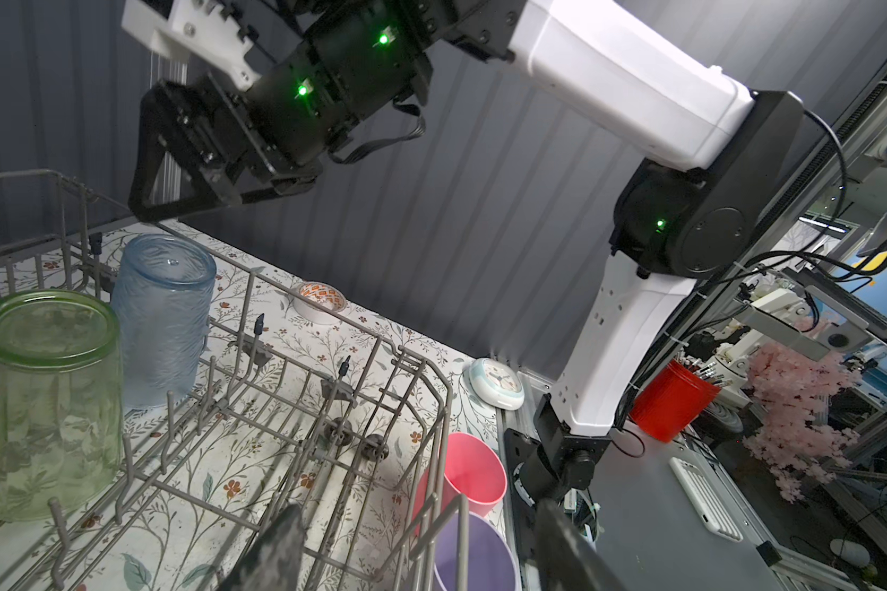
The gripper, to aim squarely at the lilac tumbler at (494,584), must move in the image down.
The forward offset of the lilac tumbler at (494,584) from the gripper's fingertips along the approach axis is 11.7 centimeters.
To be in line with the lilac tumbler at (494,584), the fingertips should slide 6.7 centimeters right.
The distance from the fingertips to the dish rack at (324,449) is 37.2 centimeters.
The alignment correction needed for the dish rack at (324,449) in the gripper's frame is 11.0 centimeters left and 24.0 centimeters down.
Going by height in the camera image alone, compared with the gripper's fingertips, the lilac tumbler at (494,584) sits lower.
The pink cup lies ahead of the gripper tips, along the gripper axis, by 23.5 centimeters.
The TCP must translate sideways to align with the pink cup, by 6.7 centimeters right.
